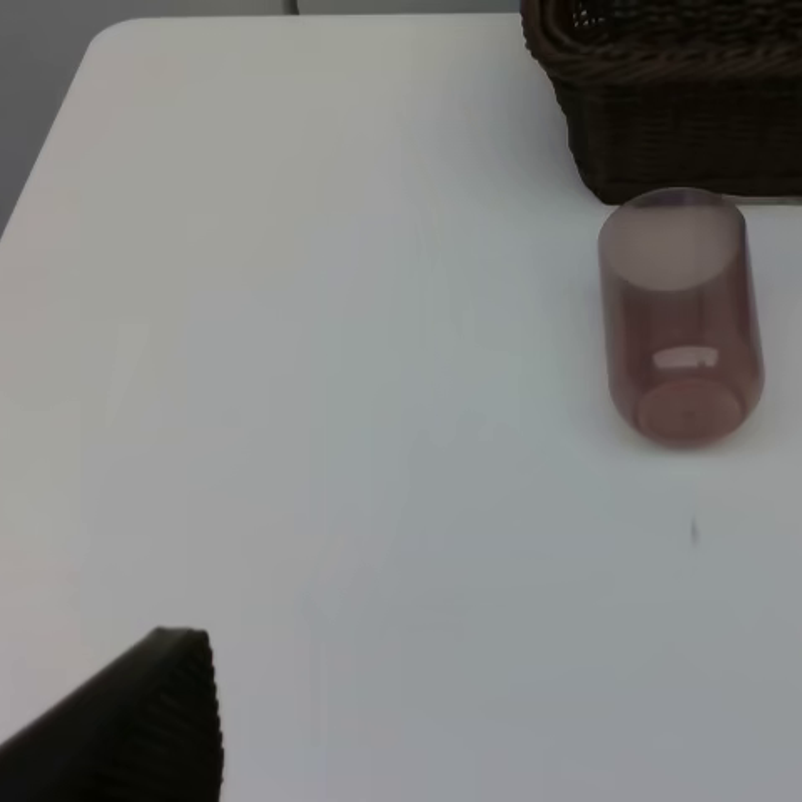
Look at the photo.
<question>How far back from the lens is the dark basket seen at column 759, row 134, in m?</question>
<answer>0.463 m</answer>
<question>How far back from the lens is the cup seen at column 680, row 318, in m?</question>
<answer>0.396 m</answer>
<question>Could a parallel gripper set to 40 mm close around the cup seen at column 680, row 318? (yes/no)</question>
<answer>no</answer>
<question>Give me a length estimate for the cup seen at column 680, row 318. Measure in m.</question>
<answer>0.111 m</answer>
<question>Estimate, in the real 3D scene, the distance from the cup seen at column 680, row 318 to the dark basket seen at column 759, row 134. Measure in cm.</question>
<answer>12.0 cm</answer>
